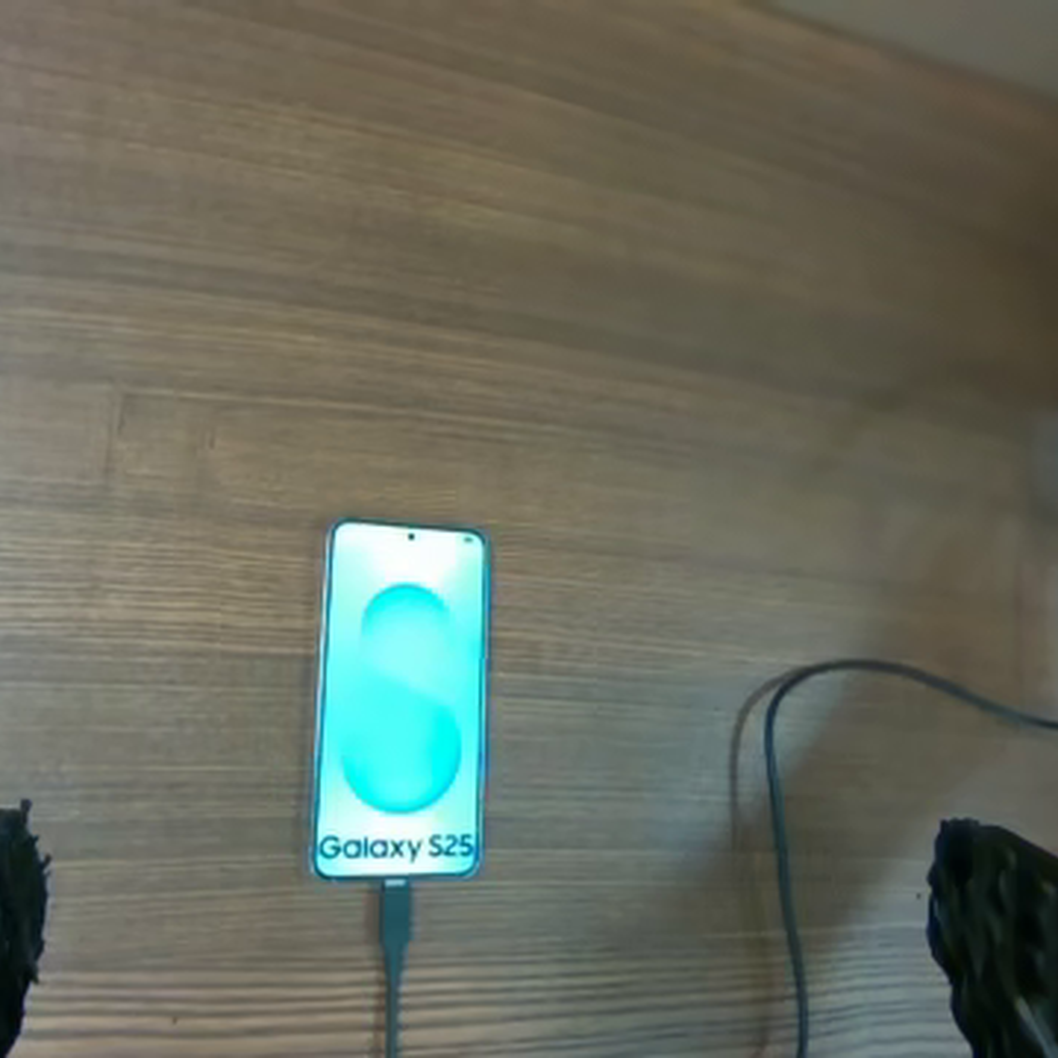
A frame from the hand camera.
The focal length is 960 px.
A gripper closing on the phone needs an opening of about 7.0 cm.
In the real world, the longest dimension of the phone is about 14.4 cm.
